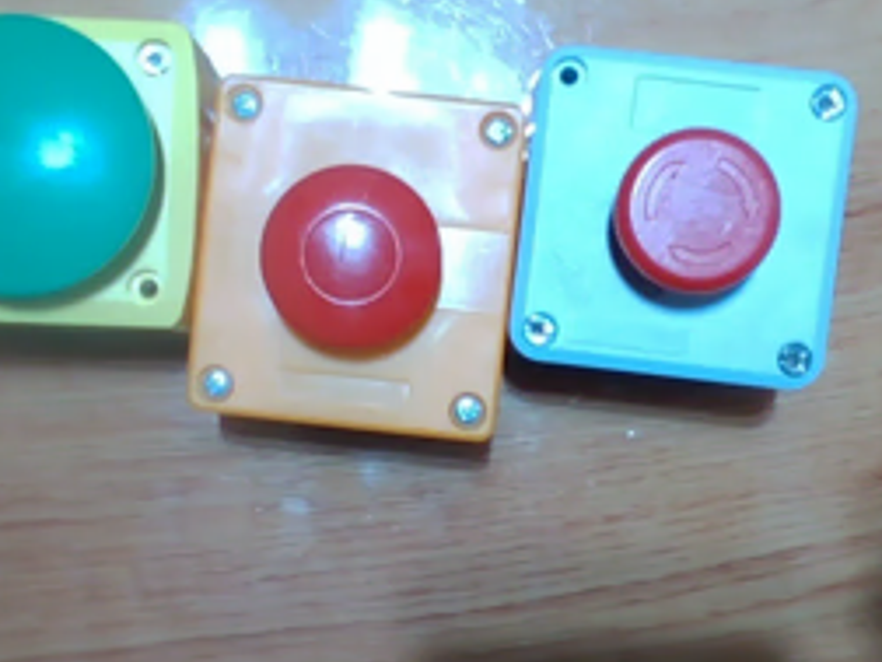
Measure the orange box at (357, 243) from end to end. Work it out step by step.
Actual size ≈ 7.7 cm
Edges: (337, 423), (374, 93)
Size in pixels = √((374 − 337)² + (423 − 93)²) = 332 px
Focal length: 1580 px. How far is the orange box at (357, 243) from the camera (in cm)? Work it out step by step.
Depth = focal length × actual size ÷ size in pixels = 1580 × 7.7 ÷ 332 = 36.6 cm
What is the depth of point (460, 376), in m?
0.36
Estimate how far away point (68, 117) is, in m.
0.34
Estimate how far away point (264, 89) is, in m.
0.36
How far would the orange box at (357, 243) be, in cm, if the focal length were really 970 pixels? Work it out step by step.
Depth = focal length × actual size ÷ size in pixels = 970 × 7.7 ÷ 332 = 22.5 cm
